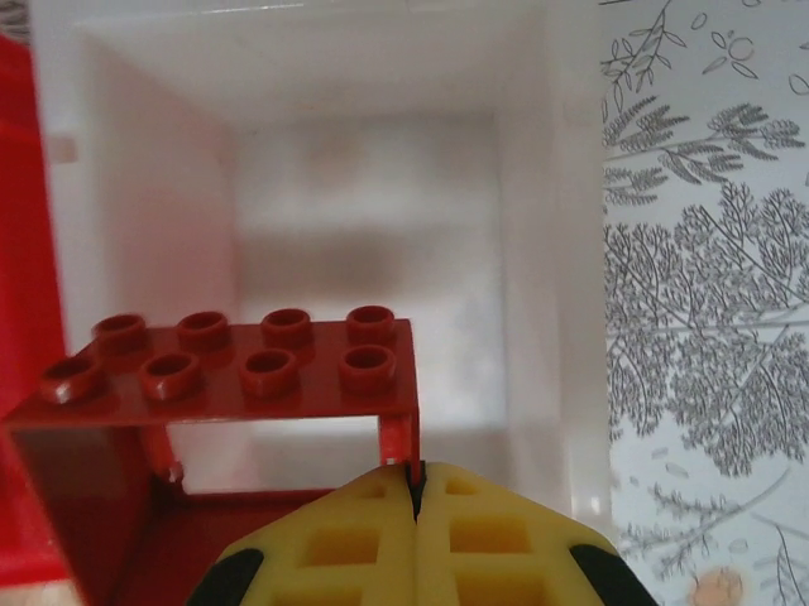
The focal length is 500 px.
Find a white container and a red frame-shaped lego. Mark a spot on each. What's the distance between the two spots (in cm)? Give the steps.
White container: at (321, 157), depth ~ 18.1 cm
Red frame-shaped lego: at (139, 539), depth ~ 10.5 cm
Difference in the image plane ~ 10.8 cm
Depth difference = 18.1 - 10.5 = 7.6 cm
Straight-line distance = sqrt(difference in the image plane**2 + depth difference**2) = sqrt(10.8**2 + 7.6**2) = 13.2 cm
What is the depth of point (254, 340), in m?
0.090
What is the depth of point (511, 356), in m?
0.184
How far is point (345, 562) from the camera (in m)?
0.071
